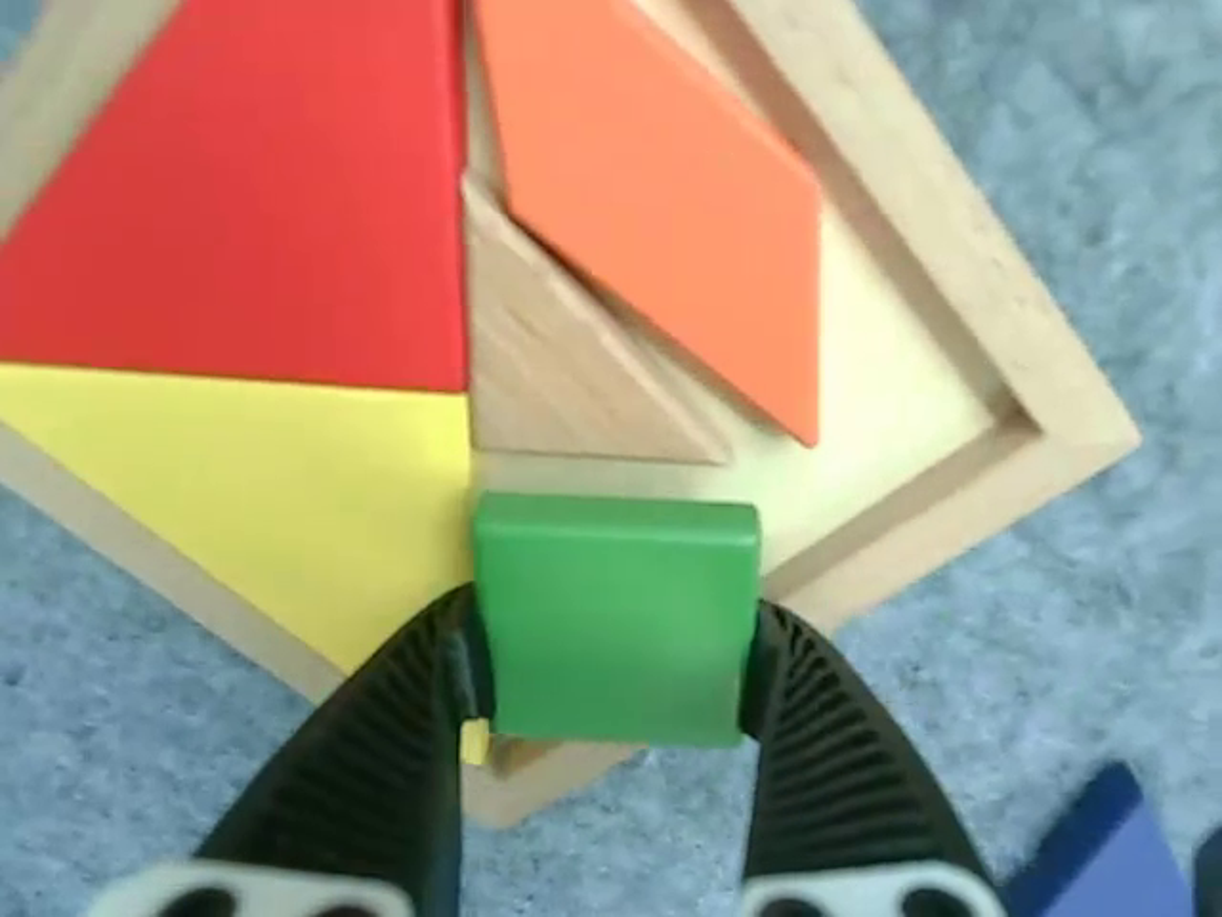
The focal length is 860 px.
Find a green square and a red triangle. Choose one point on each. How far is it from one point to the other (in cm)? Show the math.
Green square: at (617, 602), depth ≈ 10.9 cm
Red triangle: at (252, 218), depth ≈ 10.0 cm
Offset across the image ≈ 6.2 cm
Depth offset = 10.9 − 10.0 = 0.9 cm
Total distance = √(offset across the image² + depth offset²) = √(6.2² + 0.9²) = 6.3 cm
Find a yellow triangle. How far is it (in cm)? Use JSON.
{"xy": [316, 497], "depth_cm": 11.9}
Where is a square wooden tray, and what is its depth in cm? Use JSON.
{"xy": [969, 409], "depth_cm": 11.6}
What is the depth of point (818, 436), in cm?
11.3
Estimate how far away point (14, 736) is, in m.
0.156
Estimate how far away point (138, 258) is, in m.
0.103
